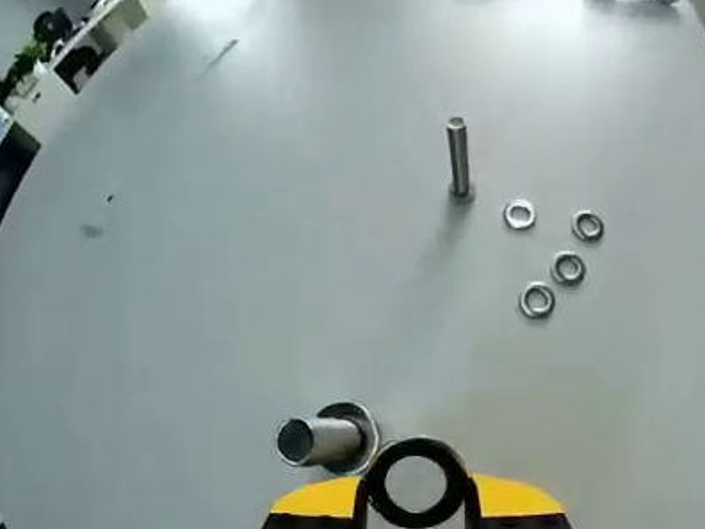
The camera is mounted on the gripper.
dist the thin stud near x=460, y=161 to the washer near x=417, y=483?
16.5 cm
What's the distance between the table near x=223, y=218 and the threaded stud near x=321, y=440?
19.7 cm
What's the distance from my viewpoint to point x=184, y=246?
27.7 cm
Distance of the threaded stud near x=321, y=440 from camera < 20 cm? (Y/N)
Y
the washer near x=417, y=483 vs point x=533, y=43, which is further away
point x=533, y=43
